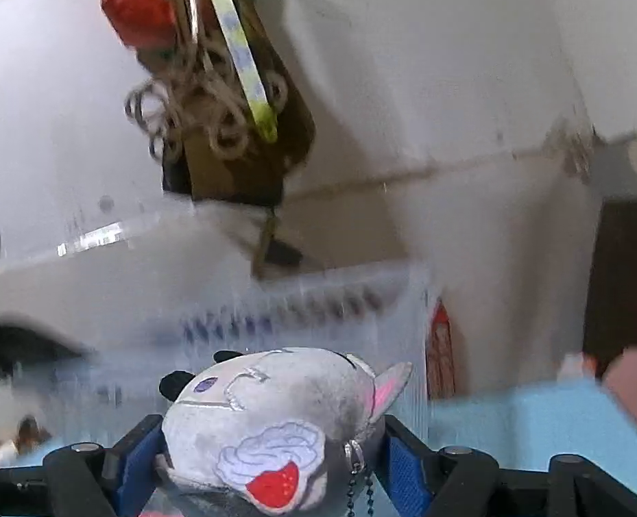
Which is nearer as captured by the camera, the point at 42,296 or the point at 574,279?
the point at 42,296

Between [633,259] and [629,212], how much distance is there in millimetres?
113

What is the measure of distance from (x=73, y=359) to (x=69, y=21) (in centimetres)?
102.1

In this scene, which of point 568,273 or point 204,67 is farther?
point 568,273

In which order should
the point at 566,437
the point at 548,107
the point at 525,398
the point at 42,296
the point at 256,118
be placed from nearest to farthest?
1. the point at 566,437
2. the point at 525,398
3. the point at 256,118
4. the point at 42,296
5. the point at 548,107

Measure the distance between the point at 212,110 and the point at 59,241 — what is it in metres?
0.468

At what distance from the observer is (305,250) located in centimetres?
103.6

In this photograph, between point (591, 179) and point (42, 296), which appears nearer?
point (42, 296)

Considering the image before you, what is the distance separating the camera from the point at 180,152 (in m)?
0.825

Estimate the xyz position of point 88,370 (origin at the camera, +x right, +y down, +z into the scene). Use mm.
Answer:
(-131, 63, 267)

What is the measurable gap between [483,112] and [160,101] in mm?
708

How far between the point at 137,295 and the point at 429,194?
0.658 meters

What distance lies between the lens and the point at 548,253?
1.134 m

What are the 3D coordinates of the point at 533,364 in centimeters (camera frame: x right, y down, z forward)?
(52.4, 24.5, 114.5)

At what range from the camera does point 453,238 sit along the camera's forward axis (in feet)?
3.622

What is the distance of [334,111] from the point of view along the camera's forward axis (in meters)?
1.067

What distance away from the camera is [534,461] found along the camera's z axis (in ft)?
0.948

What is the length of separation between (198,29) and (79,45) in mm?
382

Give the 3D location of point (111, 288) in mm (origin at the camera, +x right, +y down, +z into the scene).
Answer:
(-432, 58, 1008)

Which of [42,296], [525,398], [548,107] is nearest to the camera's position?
[525,398]

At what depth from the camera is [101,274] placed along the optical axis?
3.294ft

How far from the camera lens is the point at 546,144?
1126mm

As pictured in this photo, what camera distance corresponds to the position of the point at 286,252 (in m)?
1.022
